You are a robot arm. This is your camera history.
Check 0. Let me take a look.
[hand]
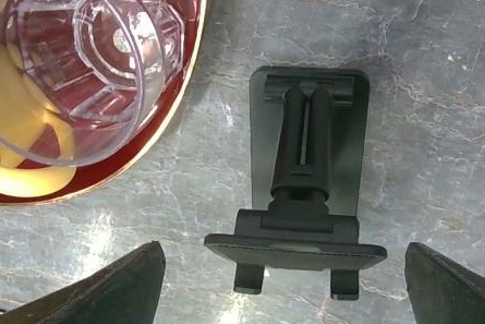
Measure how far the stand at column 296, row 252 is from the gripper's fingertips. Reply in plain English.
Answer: roughly 0.010 meters
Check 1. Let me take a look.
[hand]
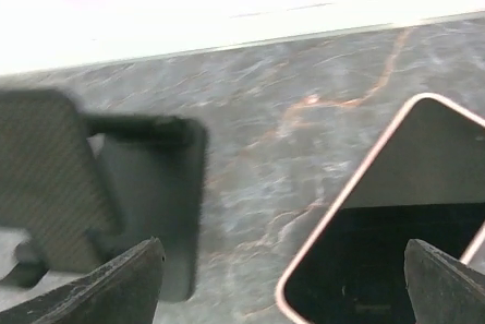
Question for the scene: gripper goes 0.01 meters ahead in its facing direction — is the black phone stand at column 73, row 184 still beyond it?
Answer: yes
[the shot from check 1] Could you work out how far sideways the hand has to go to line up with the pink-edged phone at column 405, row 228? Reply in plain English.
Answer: Should be 0.067 meters right.
